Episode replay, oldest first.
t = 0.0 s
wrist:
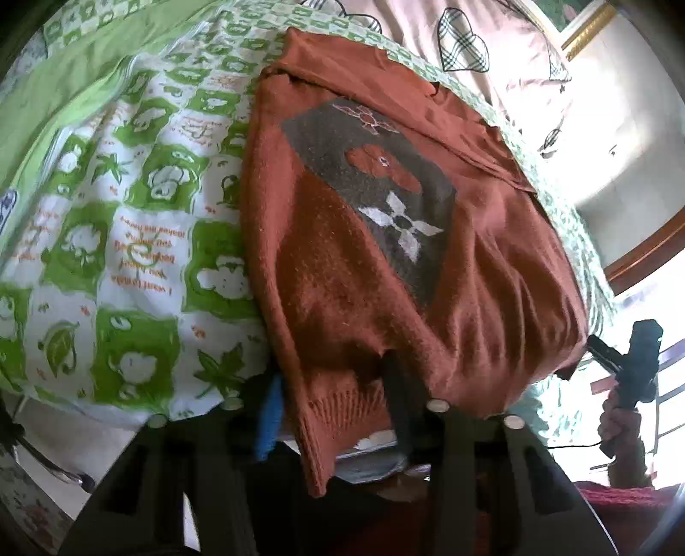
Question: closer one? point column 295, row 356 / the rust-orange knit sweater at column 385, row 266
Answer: Closer: point column 295, row 356

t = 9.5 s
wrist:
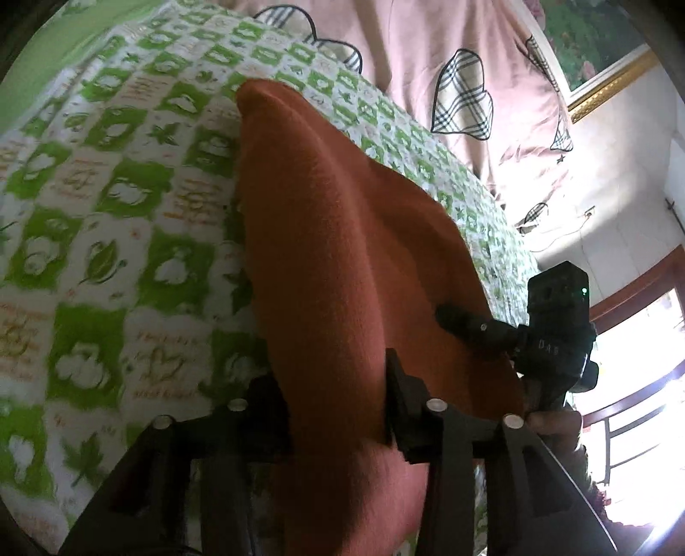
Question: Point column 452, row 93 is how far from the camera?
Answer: It's roughly 0.363 m from the lens.

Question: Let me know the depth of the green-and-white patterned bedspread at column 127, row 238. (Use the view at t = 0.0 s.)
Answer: I'd say 0.088 m.

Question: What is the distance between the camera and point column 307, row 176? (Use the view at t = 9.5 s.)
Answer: I'd say 0.104 m.

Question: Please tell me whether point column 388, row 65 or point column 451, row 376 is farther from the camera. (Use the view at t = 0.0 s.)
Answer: Point column 388, row 65 is further.

